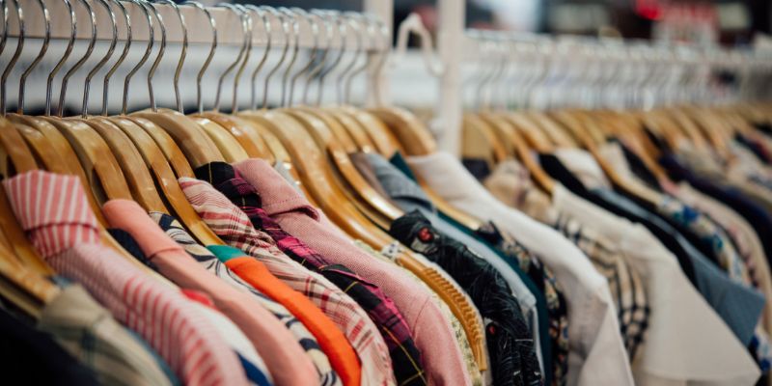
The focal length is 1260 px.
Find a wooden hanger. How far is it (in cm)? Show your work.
Position in the image: (319, 176)
Edges: (263, 110), (375, 247)
Apparent size = √((375 − 263)² + (247 − 110)²) = 177 px
True size ≈ 19.7 cm
Distance from the camera = focal length × true size / apparent size = 1260 × 19.7 / 177 = 140.2 cm
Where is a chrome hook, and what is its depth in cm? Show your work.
Position in the image: (264, 52)
Edges: (254, 109), (264, 7)
Apparent size = √((264 − 254)² + (109 − 7)²) = 102 px
True size ≈ 11.9 cm
Distance from the camera = focal length × true size / apparent size = 1260 × 11.9 / 102 = 147.0 cm
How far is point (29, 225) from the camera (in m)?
1.109
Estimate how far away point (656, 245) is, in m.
1.546
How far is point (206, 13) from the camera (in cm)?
137.4
